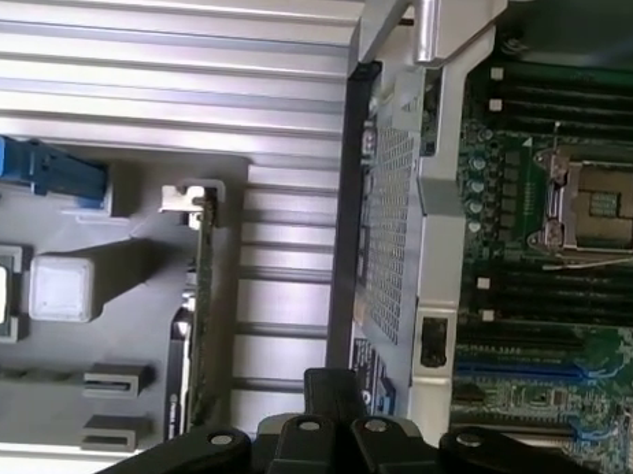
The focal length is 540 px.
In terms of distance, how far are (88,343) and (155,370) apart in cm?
5.0

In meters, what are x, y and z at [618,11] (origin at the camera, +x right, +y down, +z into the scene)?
(0.146, -0.109, 0.262)

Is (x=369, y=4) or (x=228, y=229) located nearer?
(x=369, y=4)

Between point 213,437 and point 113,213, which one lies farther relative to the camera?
point 113,213

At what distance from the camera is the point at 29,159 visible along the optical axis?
0.710ft

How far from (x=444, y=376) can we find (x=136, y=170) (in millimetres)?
248

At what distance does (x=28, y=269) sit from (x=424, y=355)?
27.9 cm

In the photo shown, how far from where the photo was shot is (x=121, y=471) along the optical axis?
0.095m

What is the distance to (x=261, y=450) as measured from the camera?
11.4 cm

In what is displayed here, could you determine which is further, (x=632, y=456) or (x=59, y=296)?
(x=632, y=456)

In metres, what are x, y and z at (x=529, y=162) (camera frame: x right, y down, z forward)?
(0.142, -0.050, 0.366)

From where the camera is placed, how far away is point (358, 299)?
348 mm

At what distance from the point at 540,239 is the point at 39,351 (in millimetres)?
349

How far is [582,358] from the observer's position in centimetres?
37.8

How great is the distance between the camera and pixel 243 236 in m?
0.377

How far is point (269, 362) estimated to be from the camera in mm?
383

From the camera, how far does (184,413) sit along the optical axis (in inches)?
11.83
